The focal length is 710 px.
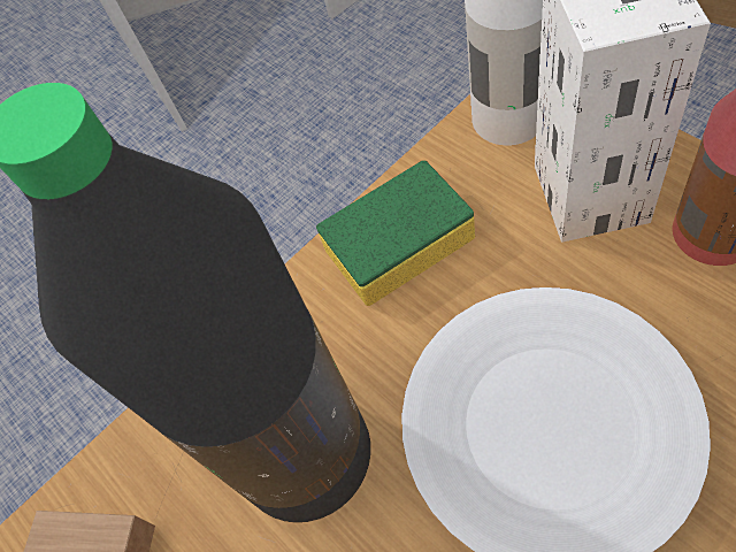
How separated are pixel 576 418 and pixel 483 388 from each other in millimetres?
61

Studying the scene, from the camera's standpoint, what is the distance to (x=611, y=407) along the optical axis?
0.441 meters

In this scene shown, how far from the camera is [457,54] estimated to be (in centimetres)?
154.4

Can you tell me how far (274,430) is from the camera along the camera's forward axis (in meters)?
0.317

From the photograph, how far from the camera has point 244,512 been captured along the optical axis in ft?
1.480

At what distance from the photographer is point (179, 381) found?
25.3 centimetres

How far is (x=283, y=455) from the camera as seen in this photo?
34.1cm

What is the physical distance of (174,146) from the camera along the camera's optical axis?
5.057ft

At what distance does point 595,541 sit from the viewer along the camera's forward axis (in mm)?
396

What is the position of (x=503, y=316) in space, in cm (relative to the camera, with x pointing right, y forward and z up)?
(9.1, 47.5, -2.7)

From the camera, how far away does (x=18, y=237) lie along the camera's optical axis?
148.1 centimetres

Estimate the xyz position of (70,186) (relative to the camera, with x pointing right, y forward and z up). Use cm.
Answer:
(-8.4, 20.5, 2.5)

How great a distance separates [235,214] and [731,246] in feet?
1.154

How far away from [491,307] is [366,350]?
0.299 feet

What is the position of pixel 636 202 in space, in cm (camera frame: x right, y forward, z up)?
(18.4, 48.3, 5.0)

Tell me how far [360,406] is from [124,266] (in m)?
0.275

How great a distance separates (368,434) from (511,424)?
91 mm

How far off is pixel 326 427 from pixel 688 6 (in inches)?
11.23
